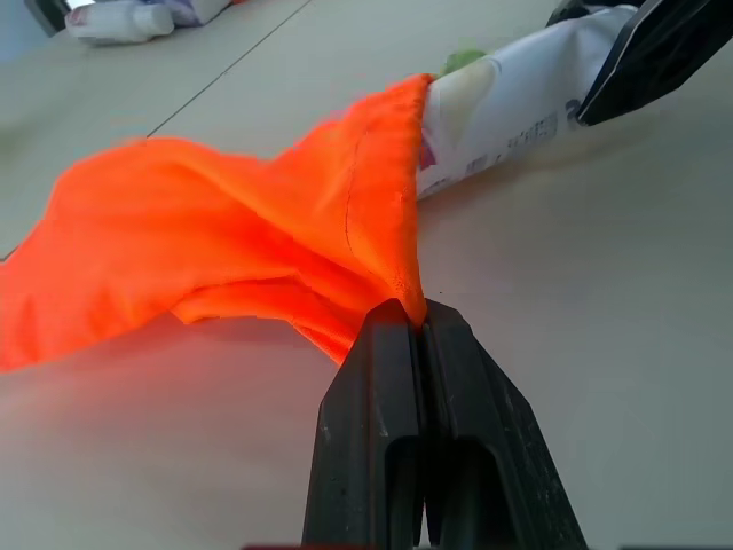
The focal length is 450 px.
| the surface at (393,107) depth (from camera) | 15 cm. |
| 3D dist the surface at (62,385) to the surface at (639,38) | 24 cm. |
| the surface at (639,38) distance from lens | 14 cm. |
| depth to the surface at (64,427) | 16 cm. |
| depth difference (the surface at (9,339) farther than the surface at (423,305)) | 8 cm. |
| estimated depth of the surface at (62,385) | 17 cm. |
| the surface at (694,47) range from camera | 14 cm. |
